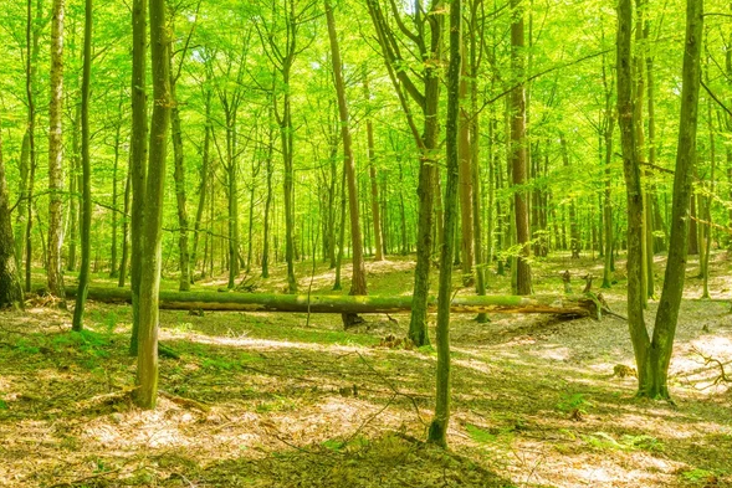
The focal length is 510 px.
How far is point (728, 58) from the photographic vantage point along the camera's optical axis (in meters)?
14.2

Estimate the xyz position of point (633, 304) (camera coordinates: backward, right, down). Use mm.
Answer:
(-7414, 3902, 889)

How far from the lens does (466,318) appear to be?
15366 millimetres

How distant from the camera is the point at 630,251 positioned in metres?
7.30

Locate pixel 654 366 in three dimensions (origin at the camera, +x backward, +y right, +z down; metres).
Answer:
(-7.26, 4.12, 1.76)

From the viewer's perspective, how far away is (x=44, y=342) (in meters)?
6.26

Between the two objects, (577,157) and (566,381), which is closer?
(566,381)

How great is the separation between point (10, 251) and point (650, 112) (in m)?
16.5

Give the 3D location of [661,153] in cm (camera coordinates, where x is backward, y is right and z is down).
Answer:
(-1813, 1056, -324)

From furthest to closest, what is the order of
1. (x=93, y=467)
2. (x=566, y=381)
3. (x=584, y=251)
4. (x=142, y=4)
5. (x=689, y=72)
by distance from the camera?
1. (x=584, y=251)
2. (x=566, y=381)
3. (x=689, y=72)
4. (x=142, y=4)
5. (x=93, y=467)

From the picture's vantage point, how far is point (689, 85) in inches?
274

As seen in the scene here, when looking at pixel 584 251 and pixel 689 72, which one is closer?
pixel 689 72

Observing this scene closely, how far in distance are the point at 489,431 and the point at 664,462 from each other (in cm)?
162

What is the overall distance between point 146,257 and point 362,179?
25.6 m

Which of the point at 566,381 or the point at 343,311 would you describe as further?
the point at 343,311

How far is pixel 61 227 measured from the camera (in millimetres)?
9556

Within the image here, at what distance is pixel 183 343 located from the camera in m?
7.61

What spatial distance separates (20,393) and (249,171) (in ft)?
118

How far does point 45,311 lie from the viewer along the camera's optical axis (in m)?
8.62

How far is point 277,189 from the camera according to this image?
3591cm

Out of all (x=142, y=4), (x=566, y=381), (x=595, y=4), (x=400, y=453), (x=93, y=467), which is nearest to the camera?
(x=93, y=467)

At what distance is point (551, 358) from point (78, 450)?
973 centimetres

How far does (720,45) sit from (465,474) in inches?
644
